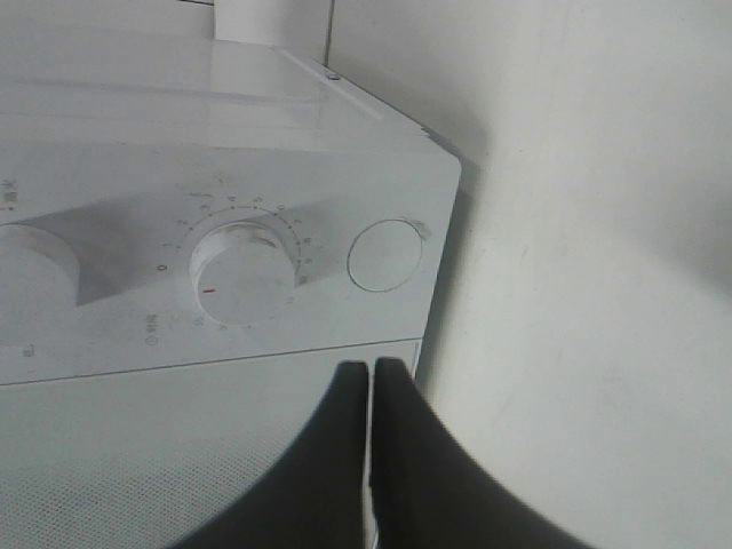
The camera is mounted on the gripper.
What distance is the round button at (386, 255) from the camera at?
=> Around 24.8 cm.
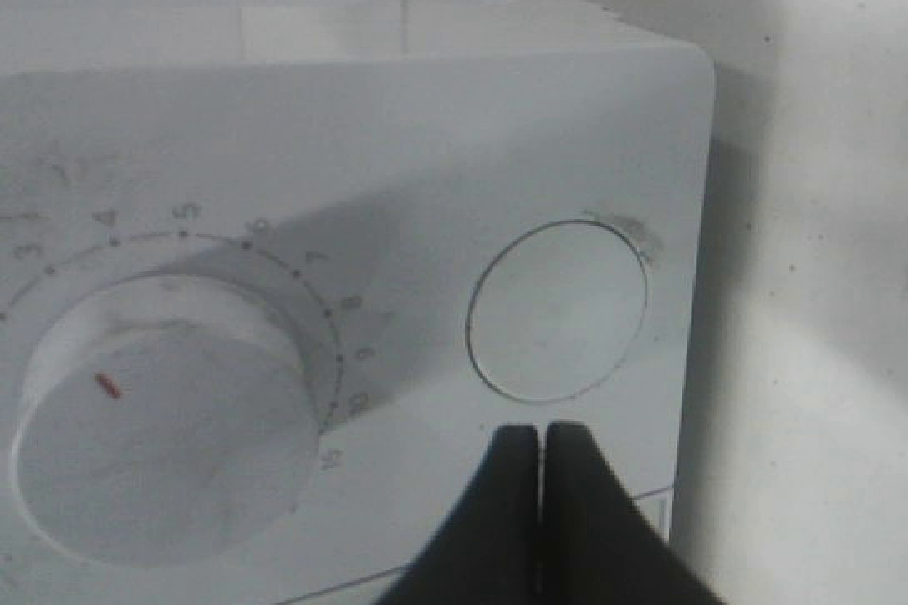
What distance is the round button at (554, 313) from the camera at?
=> Around 14.8 cm.
